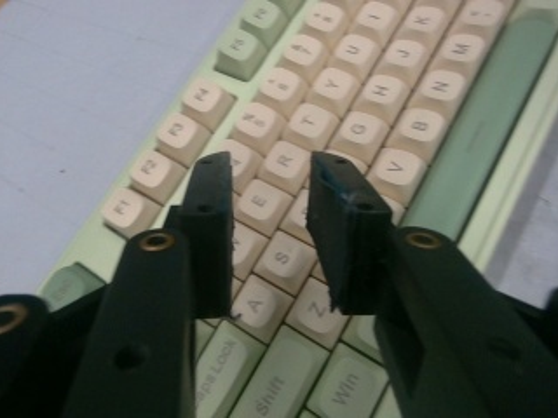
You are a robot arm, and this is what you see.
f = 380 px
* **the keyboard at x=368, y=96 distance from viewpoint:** 15 centimetres
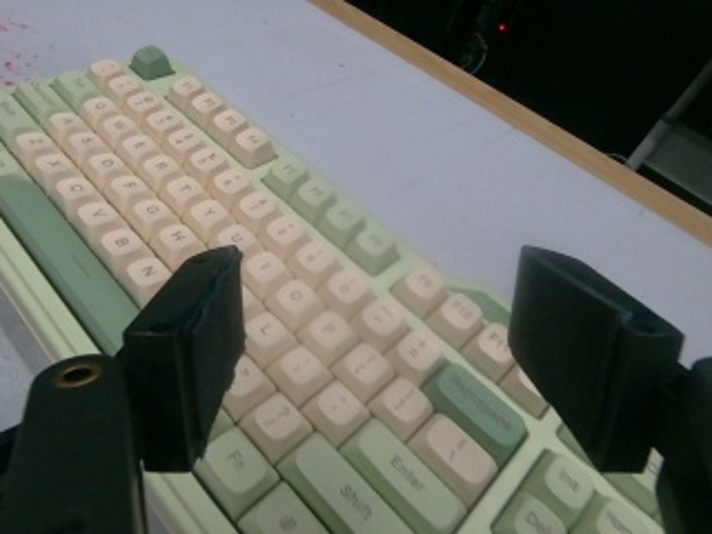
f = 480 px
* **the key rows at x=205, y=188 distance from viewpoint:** 22 centimetres
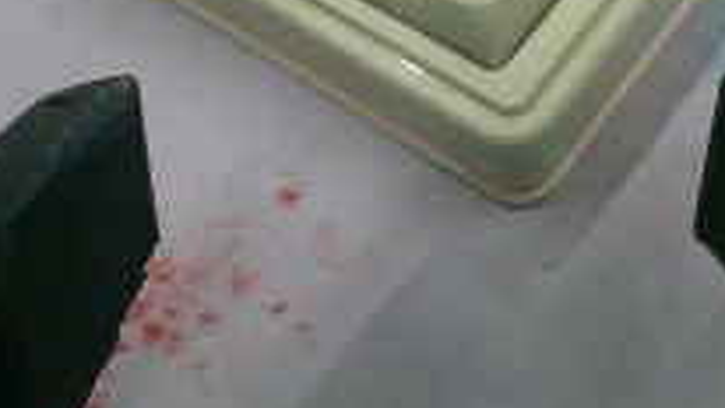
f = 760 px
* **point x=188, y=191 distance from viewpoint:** 15 centimetres
